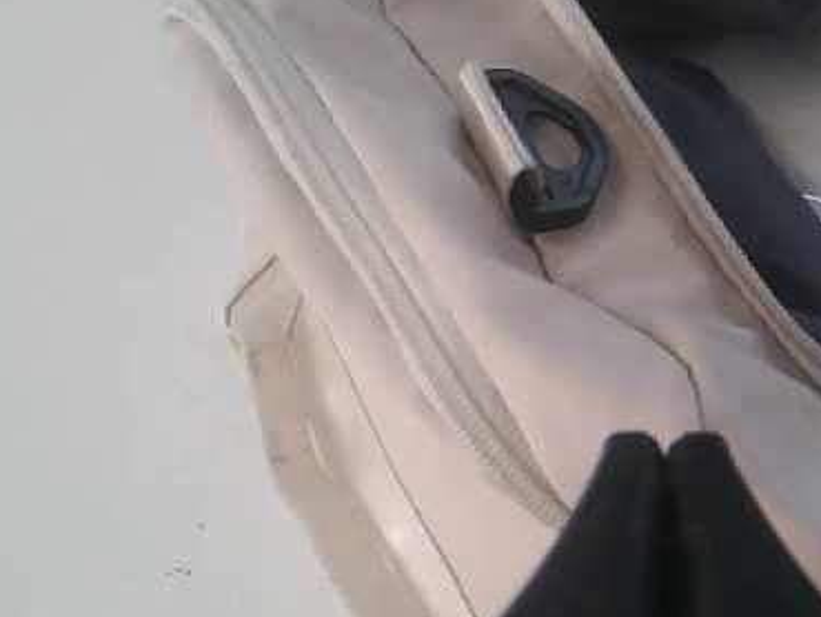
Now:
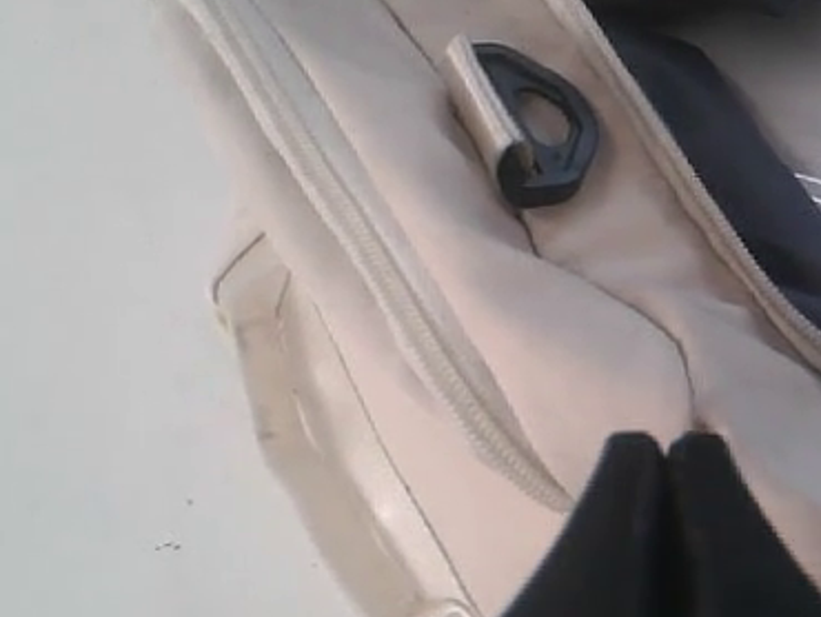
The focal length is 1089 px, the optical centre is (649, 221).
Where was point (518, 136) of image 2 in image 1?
[529, 161]
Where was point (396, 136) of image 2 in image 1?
[409, 162]
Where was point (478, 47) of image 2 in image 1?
[490, 73]
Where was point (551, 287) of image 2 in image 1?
[562, 311]
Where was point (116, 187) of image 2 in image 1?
[133, 210]
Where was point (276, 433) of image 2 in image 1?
[290, 455]
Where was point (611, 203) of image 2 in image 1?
[621, 226]
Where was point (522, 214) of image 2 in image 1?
[534, 238]
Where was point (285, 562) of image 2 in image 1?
[299, 583]
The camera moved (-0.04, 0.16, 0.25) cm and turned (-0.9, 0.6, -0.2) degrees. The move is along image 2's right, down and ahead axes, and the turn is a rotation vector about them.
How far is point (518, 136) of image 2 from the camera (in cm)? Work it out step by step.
In image 1: (529, 161)
Lens distortion: small
With the camera's turn undone = (529, 161) rotated by (0.9, -0.6, 0.2) degrees = (518, 143)
Disparity in y = 143 - 136 = 7 px, too small to triangulate
Depth: about 22.6 cm
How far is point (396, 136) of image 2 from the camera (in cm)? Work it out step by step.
In image 1: (409, 162)
Lens distortion: small
With the camera's turn undone = (409, 162) rotated by (0.9, -0.6, 0.2) degrees = (397, 144)
Disparity in y = 144 - 136 = 8 px, too small to triangulate
Depth: about 22.5 cm
